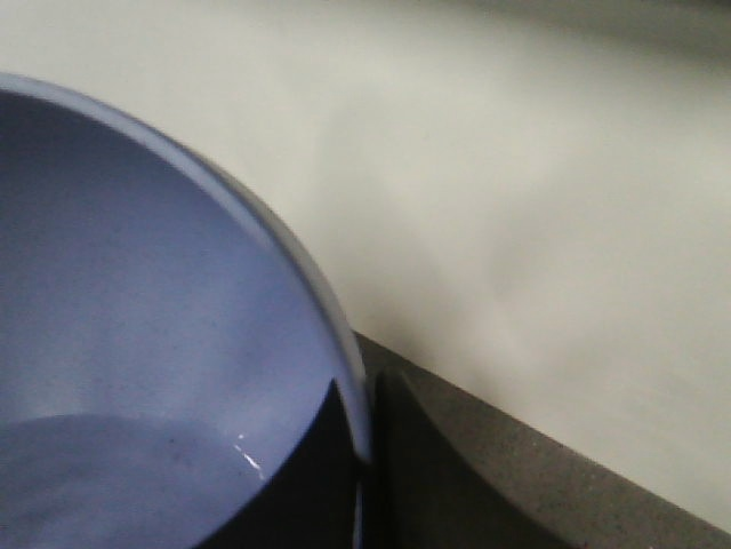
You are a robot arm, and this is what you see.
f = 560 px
How much farther than point (72, 154) is point (112, 372) from the camera?
26 mm

For this image, determine the depth of point (320, 299).
107 mm

How far back from the lens is point (224, 277)?
137 mm

